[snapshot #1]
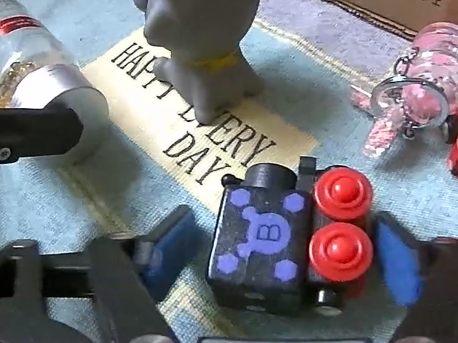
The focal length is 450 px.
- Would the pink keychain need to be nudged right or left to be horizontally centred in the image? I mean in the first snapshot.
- left
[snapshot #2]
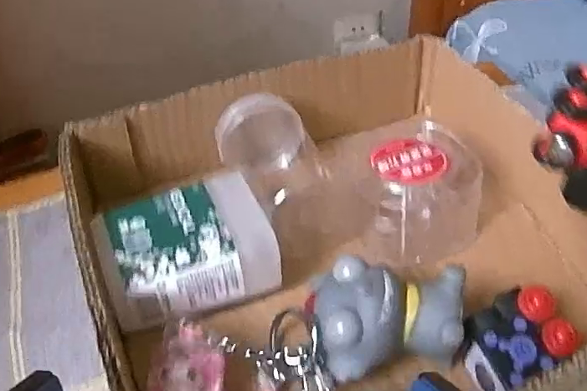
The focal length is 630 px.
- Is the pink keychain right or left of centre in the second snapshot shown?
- left
